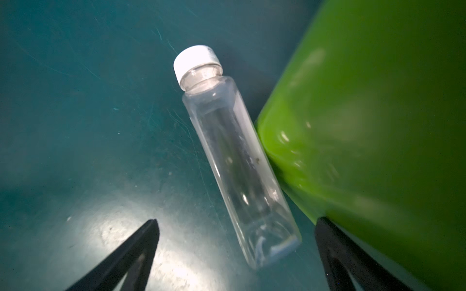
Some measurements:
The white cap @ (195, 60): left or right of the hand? left
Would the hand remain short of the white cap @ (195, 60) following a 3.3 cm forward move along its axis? yes
